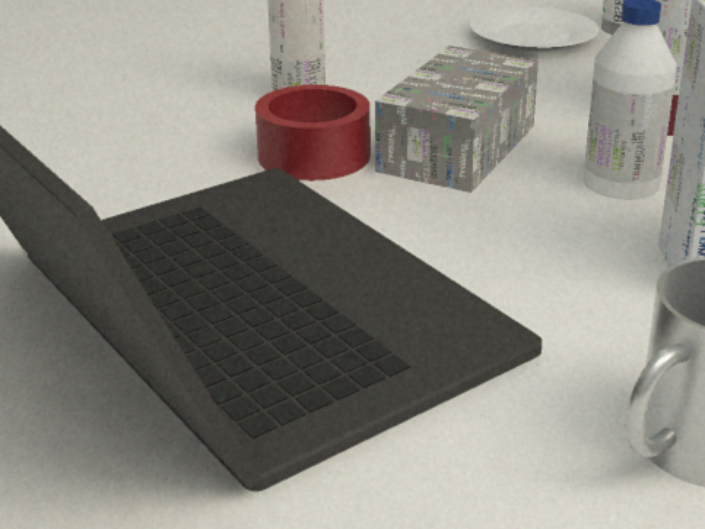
The camera is separated from the spot at pixel x=343, y=18 by 1.302m.
The camera is separated from the box at pixel x=456, y=117 by 0.873m.
The camera is separated from the spot at pixel x=377, y=89 by 1.101m.
The camera is separated from the spot at pixel x=388, y=132 by 0.909m.
